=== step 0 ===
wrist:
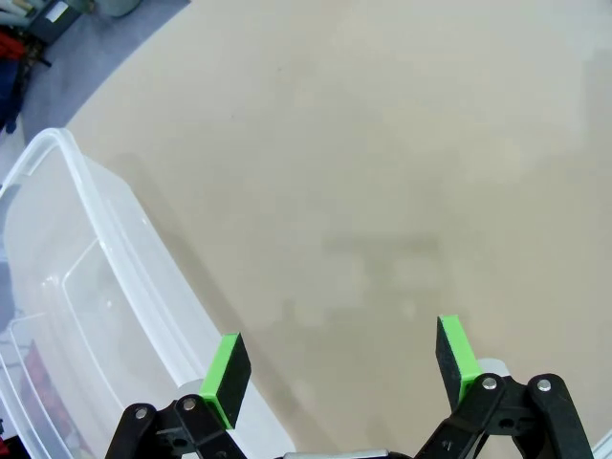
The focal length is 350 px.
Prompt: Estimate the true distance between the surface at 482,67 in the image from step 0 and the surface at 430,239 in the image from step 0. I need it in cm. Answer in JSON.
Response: {"answer_cm": 15.3}

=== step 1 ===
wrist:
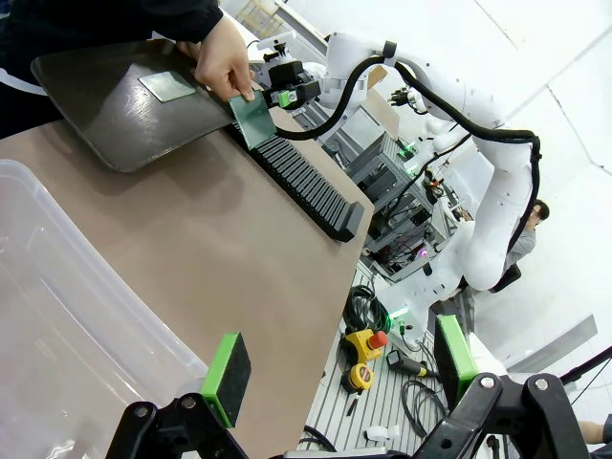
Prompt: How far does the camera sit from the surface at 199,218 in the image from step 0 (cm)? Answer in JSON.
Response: {"answer_cm": 27.2}

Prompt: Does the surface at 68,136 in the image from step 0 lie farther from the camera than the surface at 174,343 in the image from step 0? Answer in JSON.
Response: {"answer": true}

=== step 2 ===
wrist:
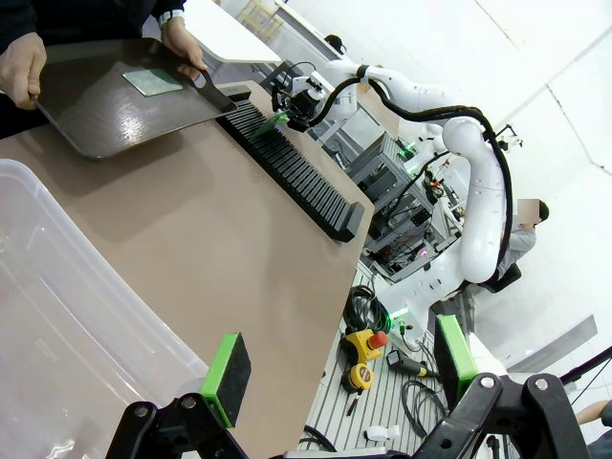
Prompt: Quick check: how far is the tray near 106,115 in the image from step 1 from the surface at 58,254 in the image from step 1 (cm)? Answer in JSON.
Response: {"answer_cm": 28.8}

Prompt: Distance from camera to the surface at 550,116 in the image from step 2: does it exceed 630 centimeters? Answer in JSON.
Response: {"answer": false}

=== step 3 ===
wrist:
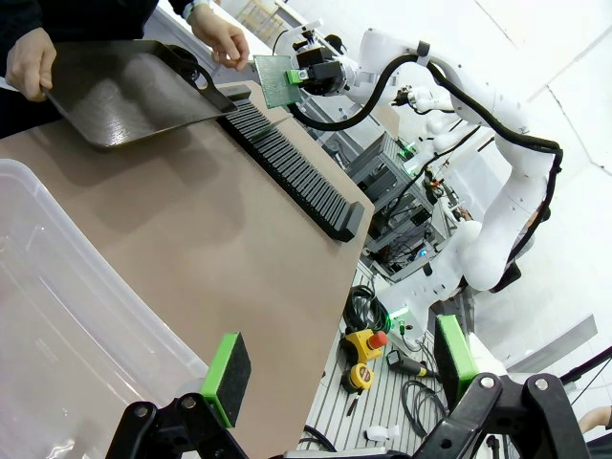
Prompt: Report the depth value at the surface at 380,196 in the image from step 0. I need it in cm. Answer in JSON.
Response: {"answer_cm": 24.4}

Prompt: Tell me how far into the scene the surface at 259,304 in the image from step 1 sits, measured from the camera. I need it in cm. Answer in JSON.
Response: {"answer_cm": 53.2}

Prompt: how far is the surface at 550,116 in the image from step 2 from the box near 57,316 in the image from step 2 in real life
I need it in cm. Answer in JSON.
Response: {"answer_cm": 435.5}

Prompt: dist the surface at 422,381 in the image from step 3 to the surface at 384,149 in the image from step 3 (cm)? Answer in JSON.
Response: {"answer_cm": 187.6}

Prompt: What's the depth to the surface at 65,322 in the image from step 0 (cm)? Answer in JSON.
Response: {"answer_cm": 29.7}

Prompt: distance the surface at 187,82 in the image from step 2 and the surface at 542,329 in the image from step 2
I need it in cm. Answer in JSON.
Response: {"answer_cm": 311.1}

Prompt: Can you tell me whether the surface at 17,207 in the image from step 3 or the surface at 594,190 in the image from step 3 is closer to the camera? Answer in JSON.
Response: {"answer": "surface at 17,207 in the image from step 3"}

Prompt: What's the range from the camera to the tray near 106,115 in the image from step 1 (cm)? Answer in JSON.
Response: {"answer_cm": 46.7}

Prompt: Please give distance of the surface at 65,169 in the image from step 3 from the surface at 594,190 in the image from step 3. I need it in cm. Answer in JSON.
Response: {"answer_cm": 422.8}

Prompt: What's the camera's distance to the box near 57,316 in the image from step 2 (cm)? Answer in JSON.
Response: {"answer_cm": 30.0}

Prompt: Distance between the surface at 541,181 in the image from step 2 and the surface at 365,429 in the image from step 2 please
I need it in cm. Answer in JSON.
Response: {"answer_cm": 393.6}

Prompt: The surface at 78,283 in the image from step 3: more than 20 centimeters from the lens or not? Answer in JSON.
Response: {"answer": true}

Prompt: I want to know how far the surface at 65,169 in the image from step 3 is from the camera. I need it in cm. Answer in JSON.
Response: {"answer_cm": 40.6}

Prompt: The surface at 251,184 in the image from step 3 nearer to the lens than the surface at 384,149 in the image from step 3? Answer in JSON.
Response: {"answer": true}

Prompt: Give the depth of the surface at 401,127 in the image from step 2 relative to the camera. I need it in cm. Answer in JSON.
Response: {"answer_cm": 349.2}

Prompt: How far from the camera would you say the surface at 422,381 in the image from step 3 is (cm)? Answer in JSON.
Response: {"answer_cm": 97.1}

